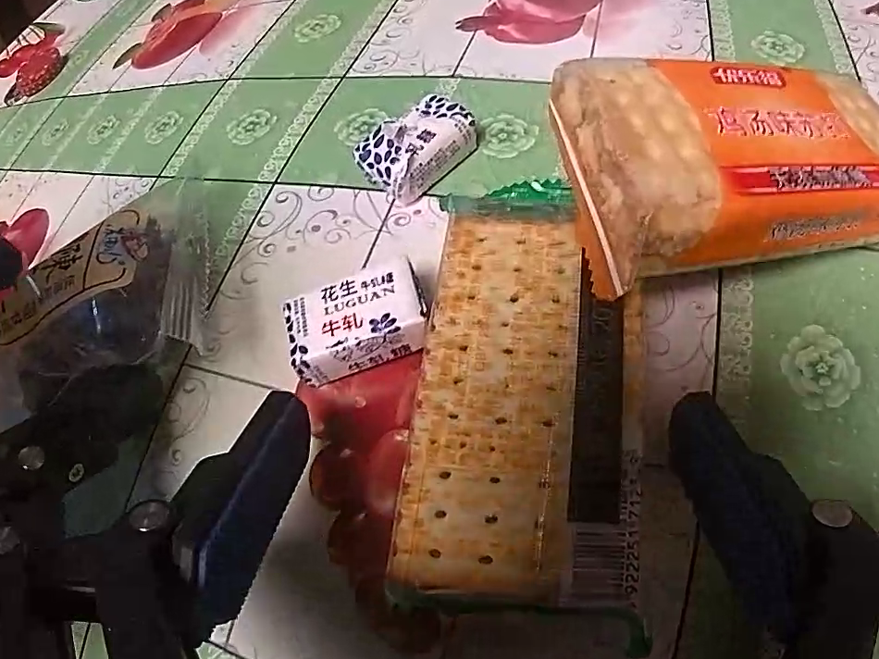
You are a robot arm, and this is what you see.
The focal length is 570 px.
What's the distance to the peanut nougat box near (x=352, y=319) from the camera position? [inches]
5.0 inches.
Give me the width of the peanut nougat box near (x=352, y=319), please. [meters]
0.023 meters.
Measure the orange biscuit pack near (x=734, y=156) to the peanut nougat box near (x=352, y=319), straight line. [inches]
3.7 inches.
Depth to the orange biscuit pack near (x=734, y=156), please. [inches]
4.6 inches.
